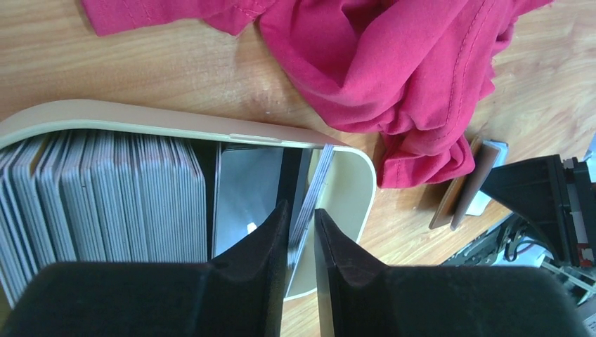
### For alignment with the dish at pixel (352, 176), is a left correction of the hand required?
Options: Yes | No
No

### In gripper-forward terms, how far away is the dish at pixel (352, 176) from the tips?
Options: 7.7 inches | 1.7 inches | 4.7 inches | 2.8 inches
1.7 inches

